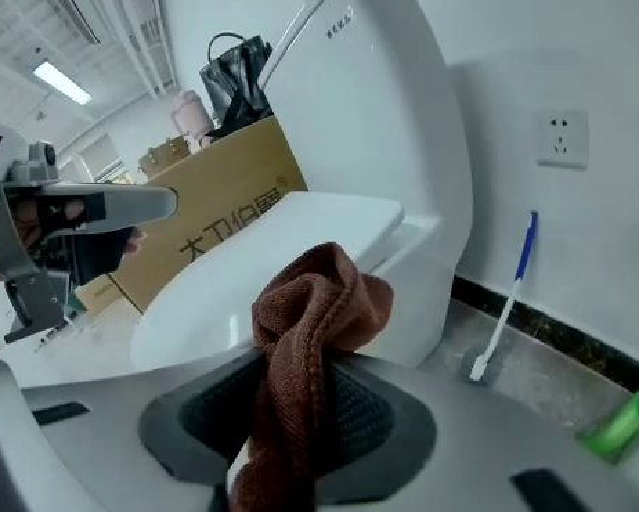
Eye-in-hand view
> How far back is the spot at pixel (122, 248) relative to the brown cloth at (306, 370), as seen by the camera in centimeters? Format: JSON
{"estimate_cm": 5.8}
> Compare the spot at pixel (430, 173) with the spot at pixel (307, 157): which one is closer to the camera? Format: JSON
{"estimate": "spot at pixel (430, 173)"}
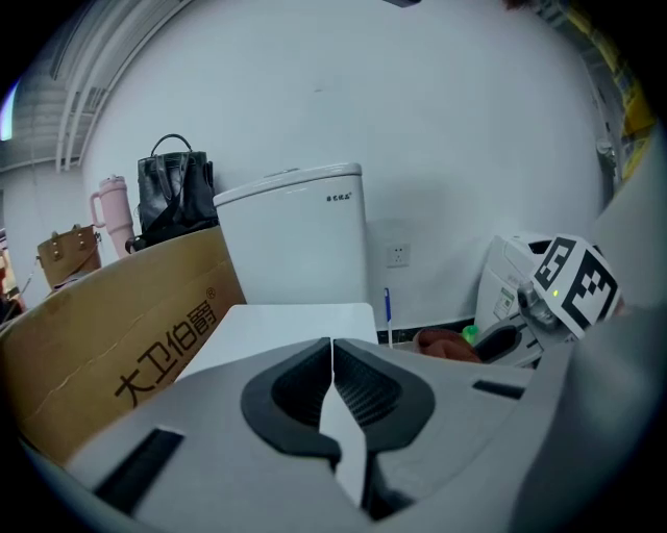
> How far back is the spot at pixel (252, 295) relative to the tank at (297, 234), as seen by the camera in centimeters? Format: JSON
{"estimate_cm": 7.5}
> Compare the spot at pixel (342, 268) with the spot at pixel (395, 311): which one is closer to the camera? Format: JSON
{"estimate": "spot at pixel (342, 268)"}
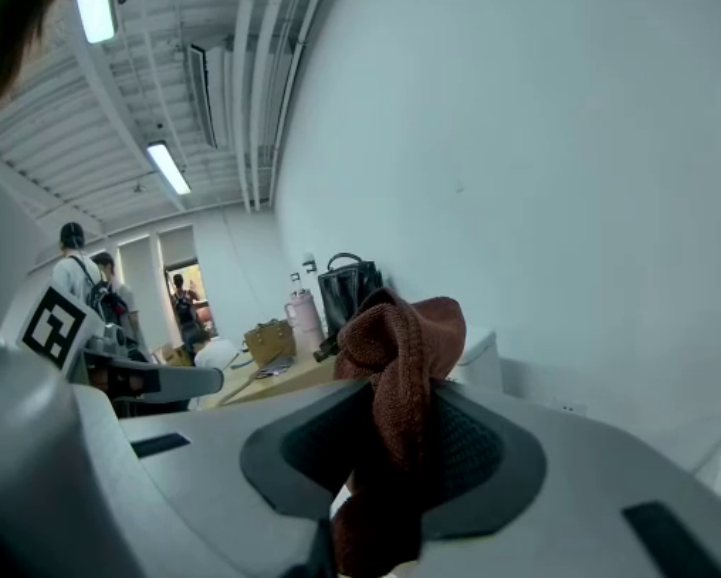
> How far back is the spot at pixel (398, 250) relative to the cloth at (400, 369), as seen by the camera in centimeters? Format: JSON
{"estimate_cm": 70.2}
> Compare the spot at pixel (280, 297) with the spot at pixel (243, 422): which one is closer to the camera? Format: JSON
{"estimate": "spot at pixel (243, 422)"}
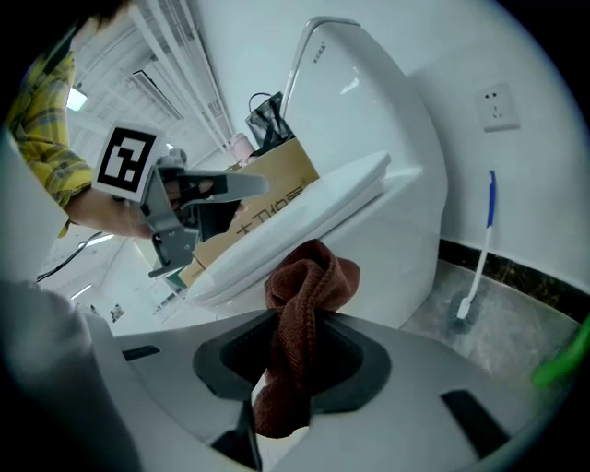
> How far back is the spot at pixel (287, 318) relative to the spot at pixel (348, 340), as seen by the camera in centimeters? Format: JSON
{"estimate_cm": 2.9}
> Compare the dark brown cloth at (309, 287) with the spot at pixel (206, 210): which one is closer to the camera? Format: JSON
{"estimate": "dark brown cloth at (309, 287)"}
